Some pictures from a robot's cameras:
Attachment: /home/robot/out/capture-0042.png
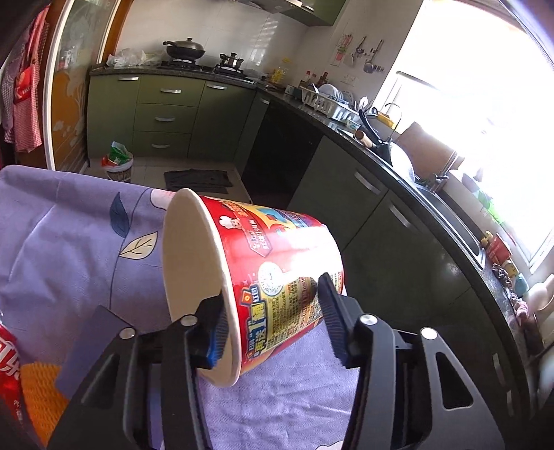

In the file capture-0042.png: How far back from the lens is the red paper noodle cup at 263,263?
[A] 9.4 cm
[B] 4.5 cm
A

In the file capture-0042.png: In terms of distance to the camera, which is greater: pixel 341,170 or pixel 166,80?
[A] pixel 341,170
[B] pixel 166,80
B

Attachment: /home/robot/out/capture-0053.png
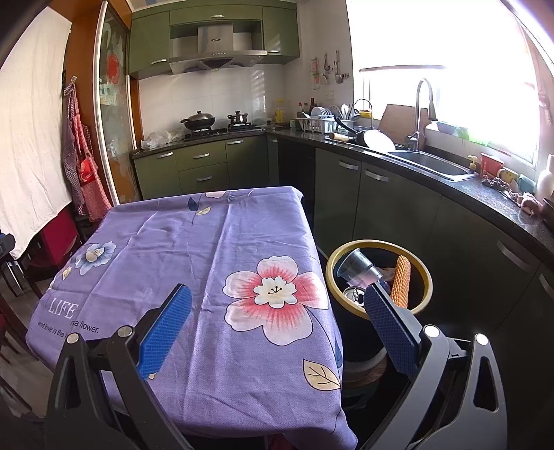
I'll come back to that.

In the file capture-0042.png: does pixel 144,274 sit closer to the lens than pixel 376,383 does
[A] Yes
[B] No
B

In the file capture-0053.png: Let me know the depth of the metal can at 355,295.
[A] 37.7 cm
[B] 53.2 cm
A

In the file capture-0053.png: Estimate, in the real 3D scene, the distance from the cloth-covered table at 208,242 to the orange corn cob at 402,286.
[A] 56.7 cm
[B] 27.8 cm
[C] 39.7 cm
C

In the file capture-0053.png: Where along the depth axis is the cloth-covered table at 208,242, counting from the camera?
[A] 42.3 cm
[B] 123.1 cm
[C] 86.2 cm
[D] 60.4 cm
A

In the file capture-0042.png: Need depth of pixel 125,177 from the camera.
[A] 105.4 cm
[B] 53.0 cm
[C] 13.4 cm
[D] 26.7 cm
A

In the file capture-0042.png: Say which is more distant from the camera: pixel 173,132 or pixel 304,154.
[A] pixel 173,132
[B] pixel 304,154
A

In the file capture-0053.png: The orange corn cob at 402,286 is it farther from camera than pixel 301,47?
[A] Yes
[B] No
B

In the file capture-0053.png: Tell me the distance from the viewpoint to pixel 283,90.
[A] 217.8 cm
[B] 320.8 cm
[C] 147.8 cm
A

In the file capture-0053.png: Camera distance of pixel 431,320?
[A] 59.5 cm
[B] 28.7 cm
A

